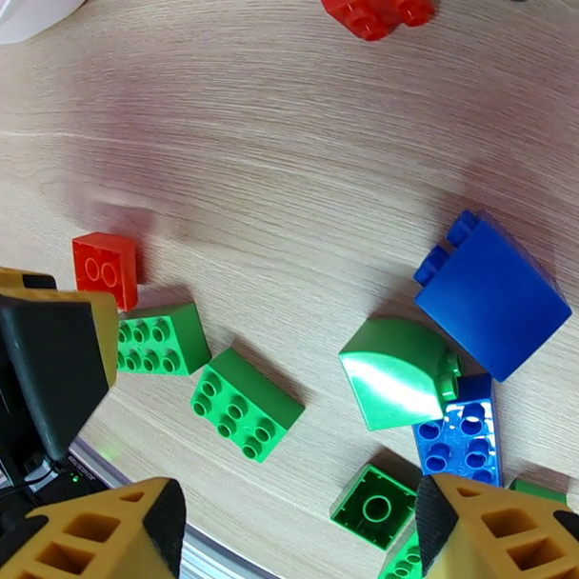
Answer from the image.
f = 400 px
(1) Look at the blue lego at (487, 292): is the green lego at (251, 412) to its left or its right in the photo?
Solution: left
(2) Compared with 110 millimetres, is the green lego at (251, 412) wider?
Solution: no
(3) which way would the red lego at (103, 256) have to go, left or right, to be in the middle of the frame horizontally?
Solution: right
